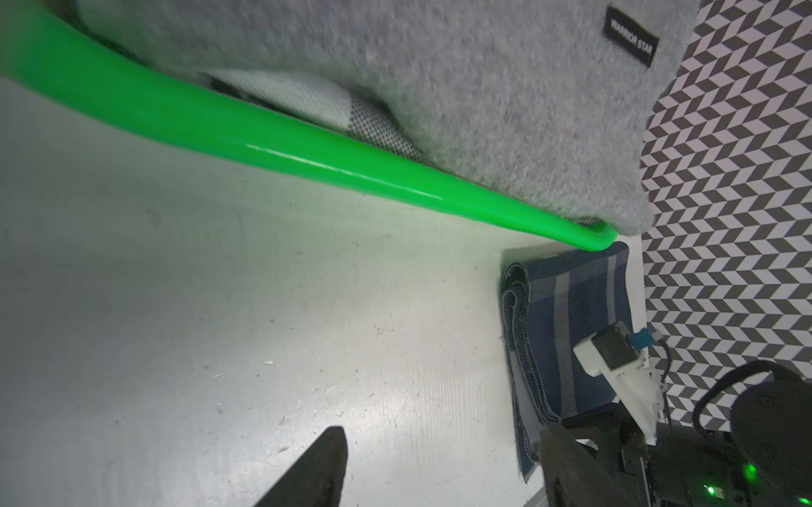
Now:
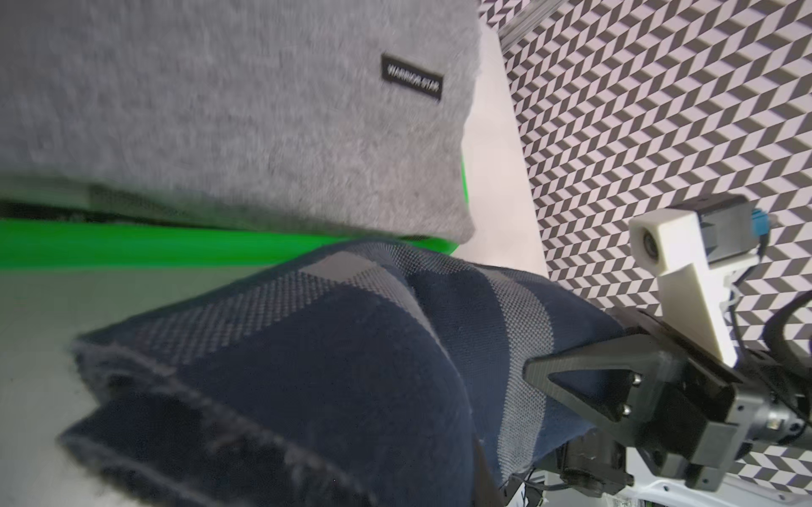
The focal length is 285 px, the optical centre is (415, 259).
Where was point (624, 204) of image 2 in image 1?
[758, 225]
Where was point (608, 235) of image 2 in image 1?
[728, 257]
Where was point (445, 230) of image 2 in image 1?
[627, 216]
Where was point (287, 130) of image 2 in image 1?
[527, 74]
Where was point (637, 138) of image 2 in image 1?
[792, 149]
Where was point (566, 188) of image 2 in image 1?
[681, 198]
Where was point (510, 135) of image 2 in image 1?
hidden
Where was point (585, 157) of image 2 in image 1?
[713, 165]
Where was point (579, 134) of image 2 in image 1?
[709, 138]
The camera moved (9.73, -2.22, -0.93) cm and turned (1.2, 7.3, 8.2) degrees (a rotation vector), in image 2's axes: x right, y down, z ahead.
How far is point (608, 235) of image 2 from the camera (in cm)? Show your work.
Match in image 1: (728, 257)
Lens distortion: small
Corrected for the turn = (728, 257) rotated by (-1.2, -7.3, -8.2) degrees = (655, 226)
Parallax in x = 655 - 608 = 47 px
Pixels from centre = 655 - 415 = 240 px
Depth = (focal length * move right - pixels from centre * move ahead) / parallax = (285 * 9.73 - 240 * (-0.93)) / 47 = (2773.05 - (-223.2)) / 47 = 2996.25 / 47 = 63.8 cm
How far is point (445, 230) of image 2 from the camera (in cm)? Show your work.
Match in image 1: (627, 216)
Lens distortion: small
Corrected for the turn = (627, 216) rotated by (-1.2, -7.3, -8.2) degrees = (568, 200)
Parallax in x = 568 - 445 = 123 px
Pixels from centre = 568 - 415 = 153 px
Depth = (focal length * move right - pixels from centre * move ahead) / parallax = (285 * 9.73 - 153 * (-0.93)) / 123 = (2773.05 - (-142.29)) / 123 = 2915.34 / 123 = 23.7 cm
